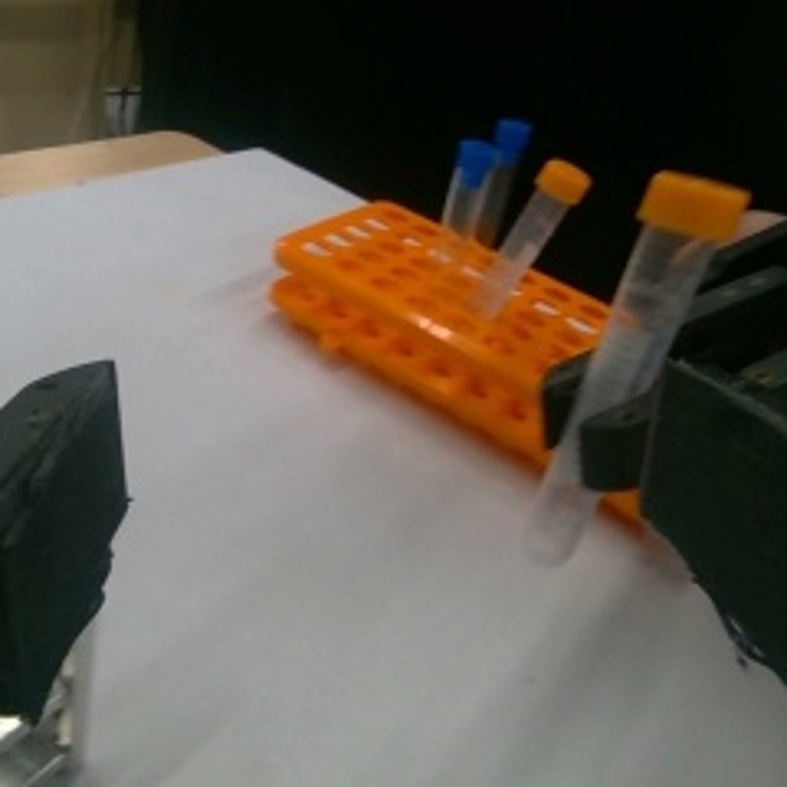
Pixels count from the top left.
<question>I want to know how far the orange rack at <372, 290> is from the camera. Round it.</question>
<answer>Approx. 36 centimeters</answer>
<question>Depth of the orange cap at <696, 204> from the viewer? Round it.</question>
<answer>Approx. 16 centimeters</answer>
